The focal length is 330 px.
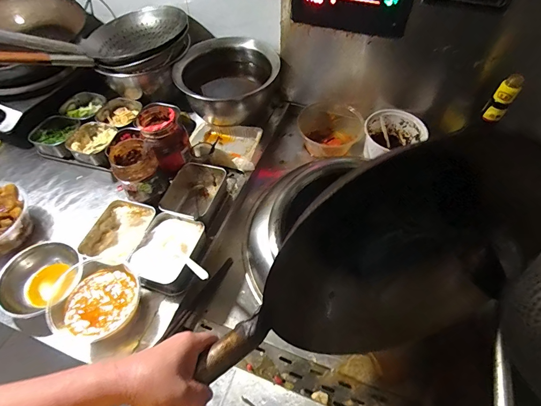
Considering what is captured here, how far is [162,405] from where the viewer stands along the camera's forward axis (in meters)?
0.329

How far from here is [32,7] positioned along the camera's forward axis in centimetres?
95.3

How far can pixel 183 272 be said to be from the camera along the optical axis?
22.55 inches

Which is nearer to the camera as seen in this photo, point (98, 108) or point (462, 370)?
point (462, 370)

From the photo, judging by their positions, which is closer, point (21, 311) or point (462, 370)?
point (462, 370)

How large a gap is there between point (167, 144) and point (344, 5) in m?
0.479

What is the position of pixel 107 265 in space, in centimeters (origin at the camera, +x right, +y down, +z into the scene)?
(-28.9, 11.2, 58.8)

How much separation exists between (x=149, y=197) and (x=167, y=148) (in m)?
0.109

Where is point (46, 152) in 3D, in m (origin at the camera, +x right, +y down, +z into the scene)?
(-0.545, -0.122, 0.807)

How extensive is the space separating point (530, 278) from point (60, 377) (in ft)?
2.378

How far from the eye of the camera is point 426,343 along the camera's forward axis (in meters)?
0.553

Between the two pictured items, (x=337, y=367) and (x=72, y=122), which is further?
(x=72, y=122)

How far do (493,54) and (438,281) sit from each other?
539 mm

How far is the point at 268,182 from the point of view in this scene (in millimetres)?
823

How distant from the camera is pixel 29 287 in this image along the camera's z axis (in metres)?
0.628

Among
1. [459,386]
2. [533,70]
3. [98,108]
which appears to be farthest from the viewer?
[98,108]

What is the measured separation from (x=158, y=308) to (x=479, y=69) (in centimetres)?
83.8

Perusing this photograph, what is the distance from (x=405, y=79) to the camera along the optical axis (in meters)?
0.825

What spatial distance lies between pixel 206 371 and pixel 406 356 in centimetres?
35.9

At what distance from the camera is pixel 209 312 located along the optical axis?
0.633 m

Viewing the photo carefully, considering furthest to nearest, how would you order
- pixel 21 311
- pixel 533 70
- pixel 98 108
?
1. pixel 98 108
2. pixel 533 70
3. pixel 21 311

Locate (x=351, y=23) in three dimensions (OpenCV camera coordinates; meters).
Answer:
(0.181, -0.401, 0.740)

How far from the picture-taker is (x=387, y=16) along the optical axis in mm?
694
